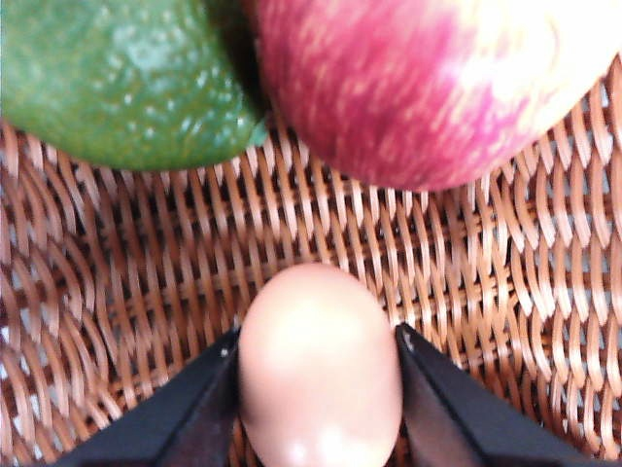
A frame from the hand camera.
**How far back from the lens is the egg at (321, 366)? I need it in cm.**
10.1

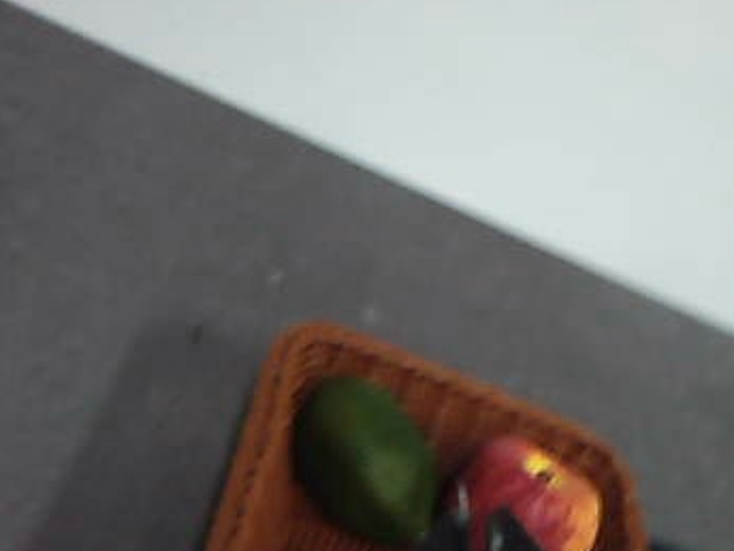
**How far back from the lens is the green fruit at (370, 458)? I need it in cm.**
42.6

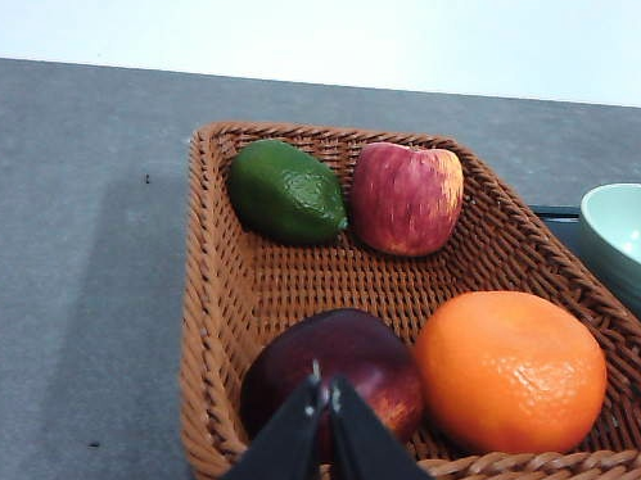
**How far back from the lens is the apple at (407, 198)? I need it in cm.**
33.9

